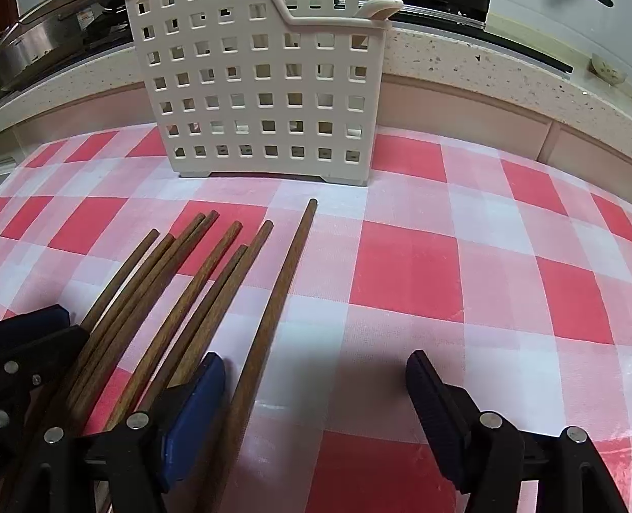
- How far do you reckon the speckled kitchen counter at x=495, y=71 is from the red-and-white checked cloth at x=495, y=300?
- 6.8 inches
- How far do you reckon the surface at x=102, y=392 is from the surface at x=133, y=56?
- 11.1 inches
- How far do you reckon the surface at x=450, y=36 is from the surface at x=96, y=182?
- 12.4 inches
- How far do you reckon the surface at x=373, y=191 is from the surface at x=256, y=256?
- 3.4 inches
